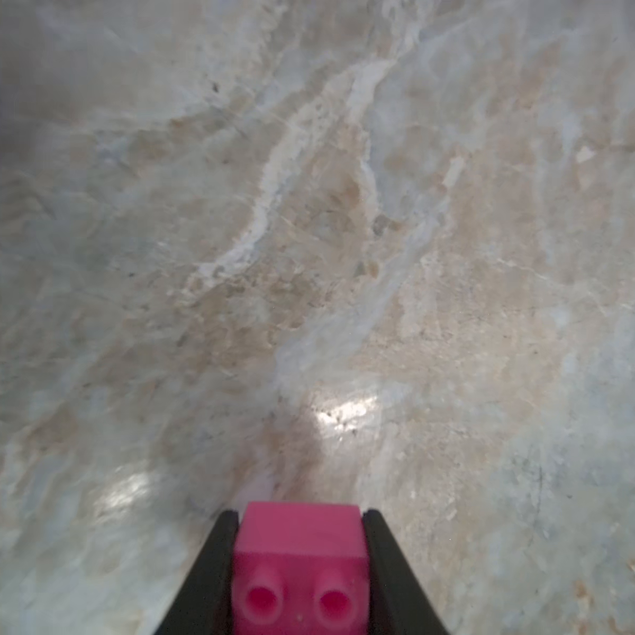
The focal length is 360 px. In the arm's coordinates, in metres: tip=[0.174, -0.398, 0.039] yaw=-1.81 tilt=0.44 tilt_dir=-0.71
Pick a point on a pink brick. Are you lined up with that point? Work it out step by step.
Pink brick: pixel (301, 567)
Spot straight below the gripper: (300, 524)
Offset right in the image ≈ -0.003 m
Offset up in the image ≈ 0.002 m
Image right, in the arm's axes = (cos(yaw), sin(yaw)) = (cos(-1.81), sin(-1.81)) = (-0.237, -0.972)
Image up, in the arm's axes = (-sin(yaw), cos(yaw)) = (0.972, -0.237)
Move = offset right × image right + offset up × image up = -0.003 × (-0.237, -0.972) + 0.002 × (0.972, -0.237) = (0.003, 0.002) m
New position = tip + move = (0.174, -0.398) + (0.003, 0.002) = (0.177, -0.396) m
Distance to move = √(0.003² + 0.002²) = 0.004 m
Lined up (within 0.02 m)? 0.004 < 0.02, so yes
